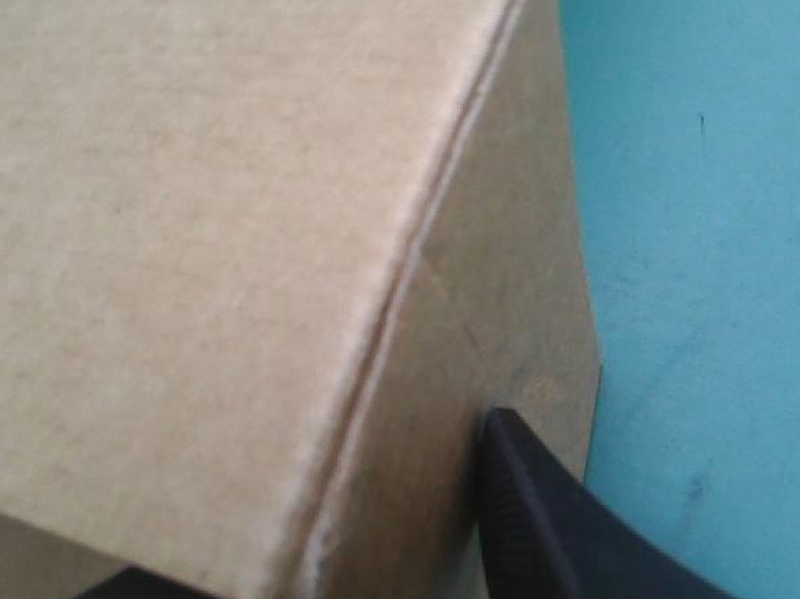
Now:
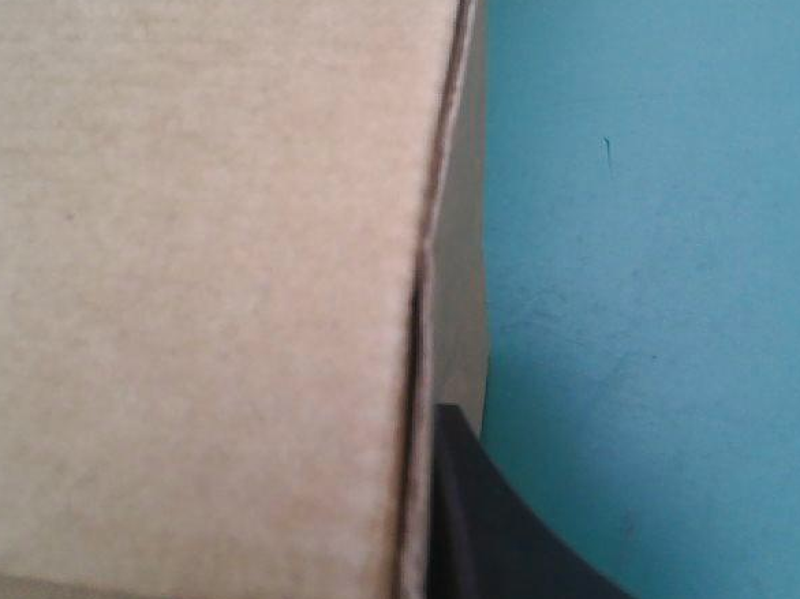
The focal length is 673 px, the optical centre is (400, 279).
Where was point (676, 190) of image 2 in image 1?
[769, 166]
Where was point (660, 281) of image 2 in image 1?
[746, 253]
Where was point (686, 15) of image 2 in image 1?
[789, 2]
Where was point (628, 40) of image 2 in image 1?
[729, 23]
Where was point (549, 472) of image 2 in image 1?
[617, 429]
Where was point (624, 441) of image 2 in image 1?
[697, 404]
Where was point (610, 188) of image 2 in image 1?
[701, 162]
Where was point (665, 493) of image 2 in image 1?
[737, 458]
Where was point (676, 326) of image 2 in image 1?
[760, 297]
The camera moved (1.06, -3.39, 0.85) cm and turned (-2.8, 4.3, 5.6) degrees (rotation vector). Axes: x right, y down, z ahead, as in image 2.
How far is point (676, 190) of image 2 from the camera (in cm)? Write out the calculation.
In image 1: (769, 166)
Lens distortion: small
Without the rotation = (769, 166) rotated by (2.8, -4.3, -5.6) degrees = (695, 104)
Shift in y = 104 − 190 = -86 px
Pixels from centre = 104 − 279 = -175 px
Depth = (focal length × move down − pixels from centre × move ahead) ÷ shift = (673 × (-3.39) − (-175) × 0.85) ÷ (-86) = (-2281.47 − (-148.75)) ÷ (-86) = -2132.72 ÷ (-86) = 24.8 cm
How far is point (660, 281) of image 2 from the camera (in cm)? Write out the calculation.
In image 1: (746, 253)
Lens distortion: small
Without the rotation = (746, 253) rotated by (2.8, -4.3, -5.6) degrees = (680, 191)
Shift in y = 191 − 281 = -90 px
Pixels from centre = 191 − 279 = -88 px
Depth = (focal length × move down − pixels from centre × move ahead) ÷ shift = (673 × (-3.39) − (-88) × 0.85) ÷ (-90) = (-2281.47 − (-74.8)) ÷ (-90) = -2206.67 ÷ (-90) = 24.5 cm
